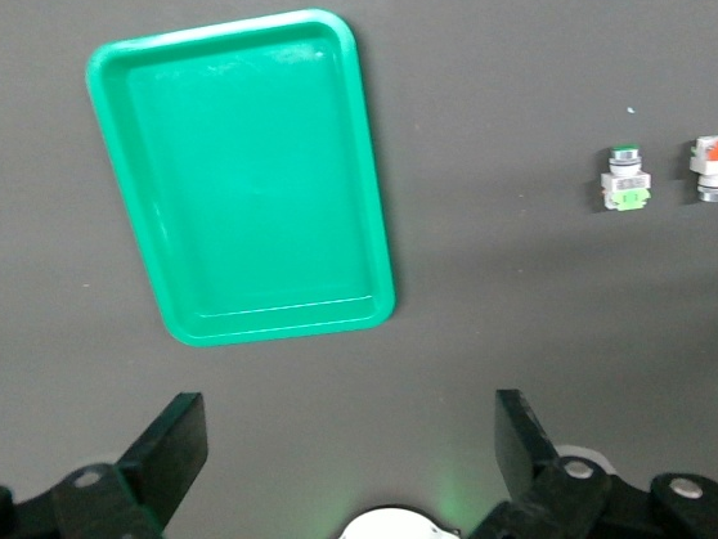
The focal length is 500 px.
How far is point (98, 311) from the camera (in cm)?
59.4
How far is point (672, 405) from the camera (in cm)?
60.8
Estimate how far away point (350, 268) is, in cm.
56.2
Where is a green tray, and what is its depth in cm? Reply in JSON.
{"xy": [234, 121], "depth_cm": 51.4}
